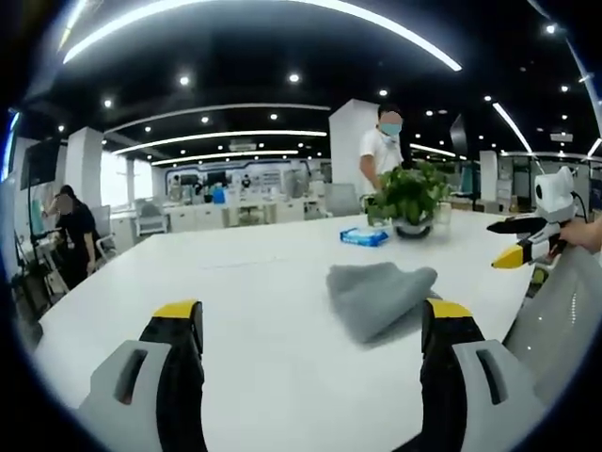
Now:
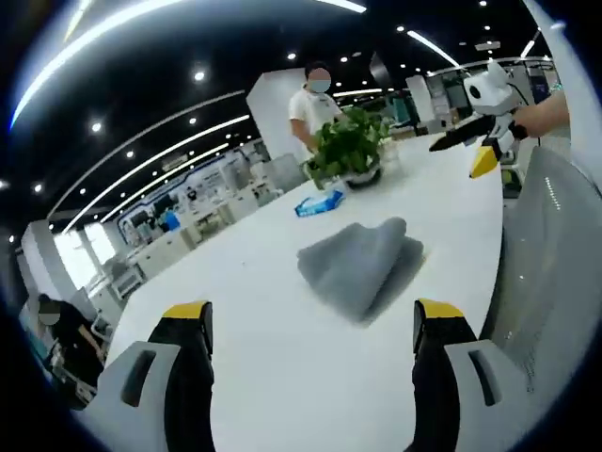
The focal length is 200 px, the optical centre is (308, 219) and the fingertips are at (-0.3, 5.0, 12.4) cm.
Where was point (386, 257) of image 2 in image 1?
[409, 297]
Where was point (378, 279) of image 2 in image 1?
[396, 312]
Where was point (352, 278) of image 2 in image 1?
[371, 305]
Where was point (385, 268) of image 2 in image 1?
[405, 306]
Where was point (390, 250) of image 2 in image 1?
[415, 293]
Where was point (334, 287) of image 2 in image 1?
[352, 308]
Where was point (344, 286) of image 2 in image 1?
[362, 310]
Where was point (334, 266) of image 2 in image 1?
[358, 290]
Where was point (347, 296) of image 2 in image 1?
[362, 318]
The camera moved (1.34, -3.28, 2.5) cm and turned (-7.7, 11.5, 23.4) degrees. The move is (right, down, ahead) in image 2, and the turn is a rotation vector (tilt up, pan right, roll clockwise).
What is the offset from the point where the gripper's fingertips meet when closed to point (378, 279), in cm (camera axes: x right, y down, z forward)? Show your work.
Same point in image 1: (396, 312)
Lens distortion: too large to triangulate
Estimated depth ≈ 26.8 cm
Right of the camera ≈ 10.1 cm
Down from the camera ≈ 8.6 cm
Offset = (right, down, depth) - fingertips = (10.1, 8.6, 26.8) - (-0.3, 5.0, 12.4) = (10.4, 3.6, 14.4) cm
If I closed now, would that point be between the fingertips? no
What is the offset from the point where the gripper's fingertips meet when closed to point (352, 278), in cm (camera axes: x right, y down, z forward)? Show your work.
Same point in image 1: (371, 305)
Lens distortion: too large to triangulate
Estimated depth ≈ 29.6 cm
Right of the camera ≈ 6.8 cm
Down from the camera ≈ 9.1 cm
Offset = (right, down, depth) - fingertips = (6.8, 9.1, 29.6) - (-0.3, 5.0, 12.4) = (7.1, 4.1, 17.2) cm
If I closed now, would that point be between the fingertips? no
